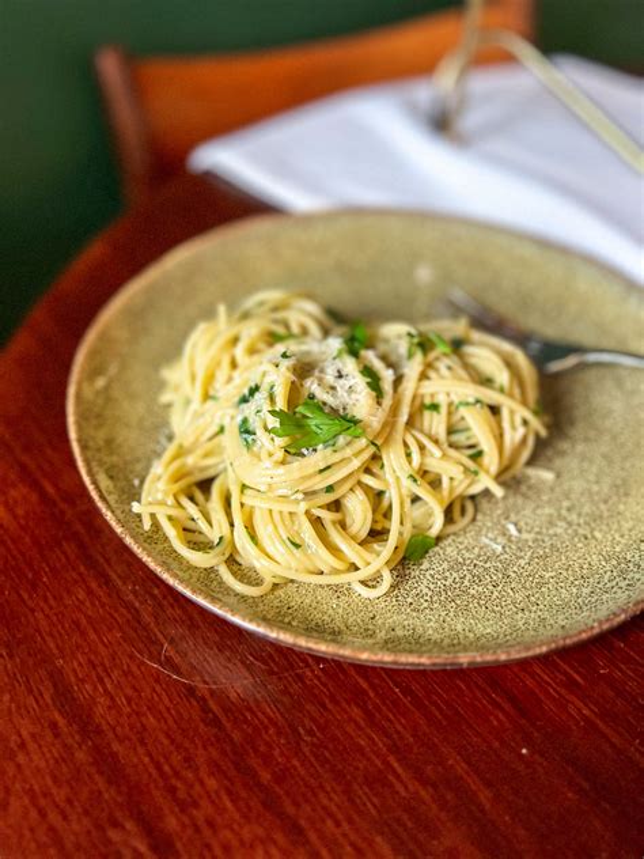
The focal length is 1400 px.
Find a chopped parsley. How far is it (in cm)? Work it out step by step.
Position in the image: (311, 426)
Opposite edges: (271, 427), (360, 427)
Apparent size = 360 - 271 = 89 px
True size ≈ 3.5 cm
Distance = focal length * true size / apparent size = 1400 * 3.5 / 89 = 55.1 cm
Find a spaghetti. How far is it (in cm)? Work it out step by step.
Position in the image: (333, 442)
Opposite edges: (146, 479), (537, 401)
Apparent size = sqrt((537 - 146)^2 + (479 - 401)^2) = 399 px
True size ≈ 16.1 cm
Distance = focal length * true size / apparent size = 1400 * 16.1 / 399 = 56.5 cm
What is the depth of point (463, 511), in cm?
57.1
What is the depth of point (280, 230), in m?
0.70
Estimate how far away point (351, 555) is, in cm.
54.1
